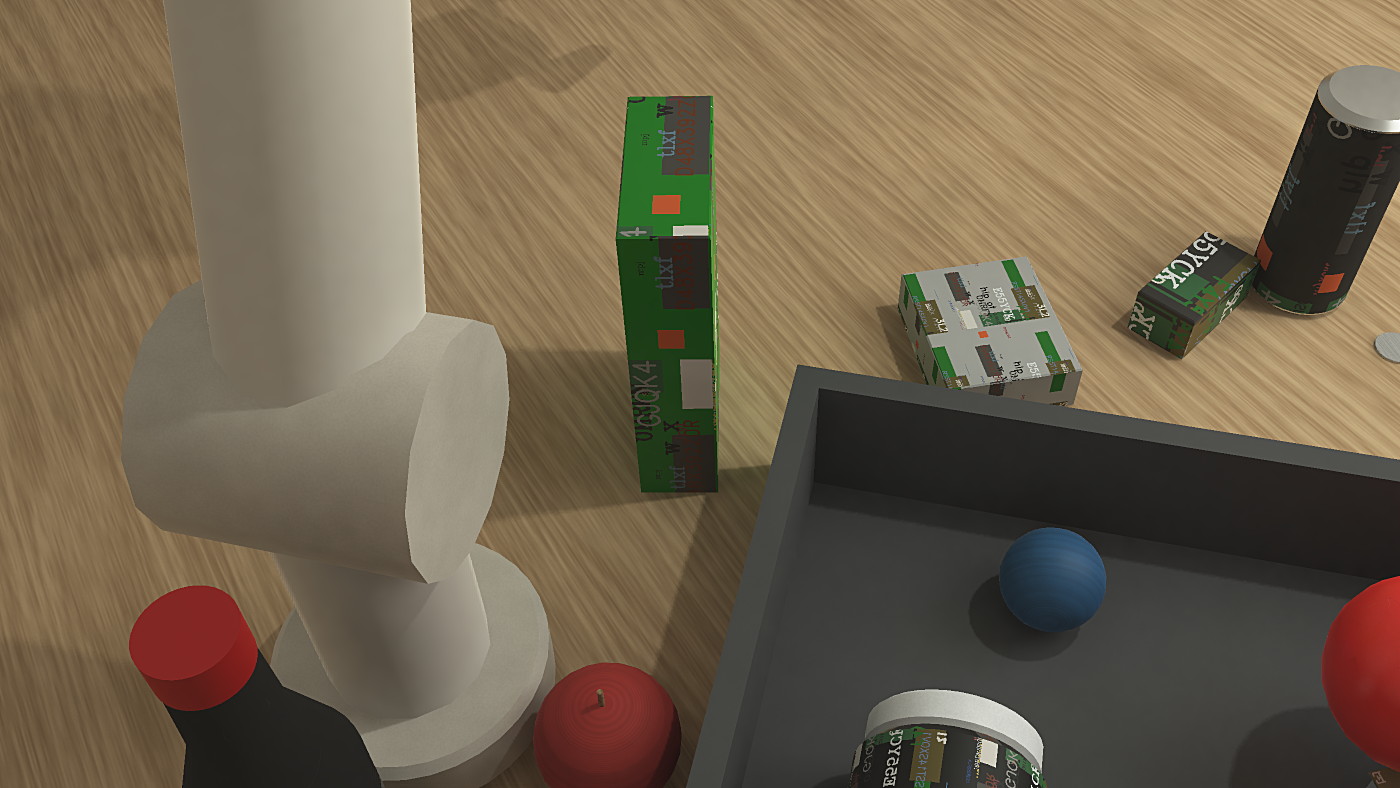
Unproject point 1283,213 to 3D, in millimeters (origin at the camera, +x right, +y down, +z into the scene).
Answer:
(311, -96, 721)

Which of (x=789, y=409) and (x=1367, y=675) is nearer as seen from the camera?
(x=1367, y=675)

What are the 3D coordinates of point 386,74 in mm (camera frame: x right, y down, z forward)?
(-93, -95, 401)

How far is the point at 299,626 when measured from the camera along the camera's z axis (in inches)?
23.62

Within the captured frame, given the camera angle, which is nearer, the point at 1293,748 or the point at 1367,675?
the point at 1367,675

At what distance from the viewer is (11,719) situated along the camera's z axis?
2.010 ft

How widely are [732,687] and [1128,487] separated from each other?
22.4cm

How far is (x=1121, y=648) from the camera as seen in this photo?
0.617 m

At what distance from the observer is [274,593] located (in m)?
0.653

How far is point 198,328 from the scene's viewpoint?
1.476 feet

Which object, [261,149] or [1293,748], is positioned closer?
[261,149]

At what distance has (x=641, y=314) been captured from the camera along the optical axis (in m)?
0.589

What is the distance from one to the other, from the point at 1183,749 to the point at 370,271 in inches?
15.73

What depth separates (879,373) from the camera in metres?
0.736

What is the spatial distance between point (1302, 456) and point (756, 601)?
0.252m

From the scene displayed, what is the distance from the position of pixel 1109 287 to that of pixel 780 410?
21.0cm

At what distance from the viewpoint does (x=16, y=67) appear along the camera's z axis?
94.6 centimetres

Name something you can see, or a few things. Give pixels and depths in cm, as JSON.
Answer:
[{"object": "ball", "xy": [1052, 579], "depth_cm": 59.2}, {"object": "can", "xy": [1332, 192], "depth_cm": 68.9}]
